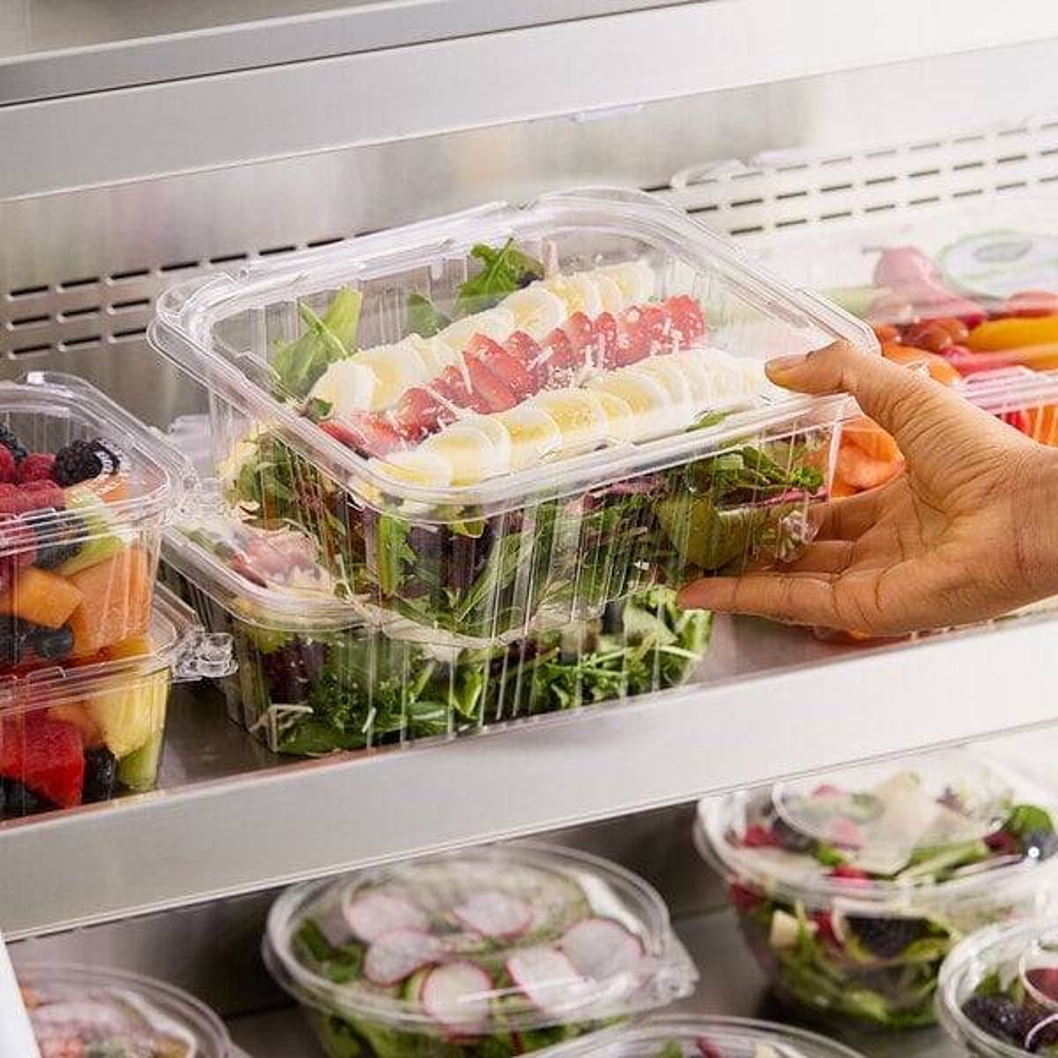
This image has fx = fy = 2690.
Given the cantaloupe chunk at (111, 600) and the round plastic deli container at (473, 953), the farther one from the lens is the round plastic deli container.
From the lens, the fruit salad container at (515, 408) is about 33.4 in away.
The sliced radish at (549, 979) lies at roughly 44.5 in from the camera.
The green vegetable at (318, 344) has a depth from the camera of 34.3 in.
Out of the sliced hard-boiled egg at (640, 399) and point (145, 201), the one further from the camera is point (145, 201).
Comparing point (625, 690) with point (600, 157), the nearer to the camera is point (625, 690).
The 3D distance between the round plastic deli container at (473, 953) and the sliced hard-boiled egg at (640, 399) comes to 14.3 in.
